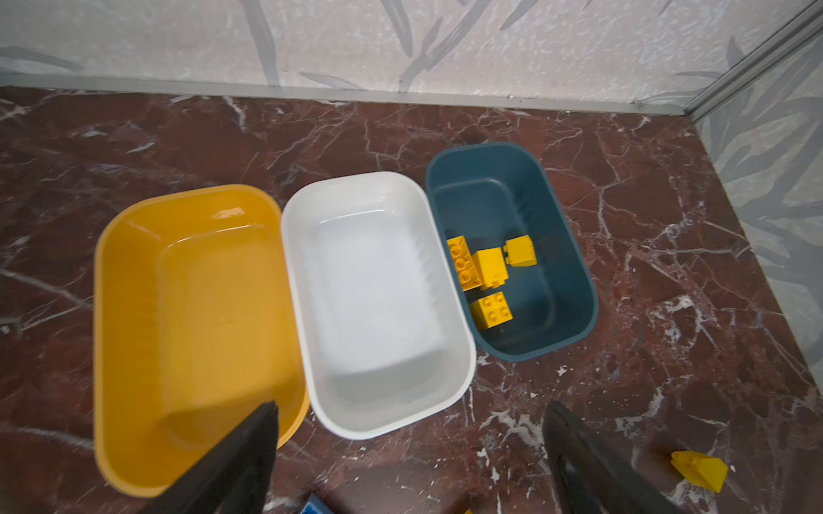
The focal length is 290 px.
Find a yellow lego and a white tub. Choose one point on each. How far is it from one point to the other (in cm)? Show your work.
Yellow lego: at (464, 264), depth ~ 36.0 cm
White tub: at (387, 343), depth ~ 33.9 cm
Offset in the image plane ~ 12.8 cm
Depth offset = 36.0 - 33.9 = 2.1 cm
Total distance = sqrt(offset in the image plane**2 + depth offset**2) = sqrt(12.8**2 + 2.1**2) = 13.0 cm
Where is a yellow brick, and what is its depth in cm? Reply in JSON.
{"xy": [490, 309], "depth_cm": 33.0}
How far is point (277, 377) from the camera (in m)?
0.310
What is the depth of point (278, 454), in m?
0.294
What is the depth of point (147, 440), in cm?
25.8
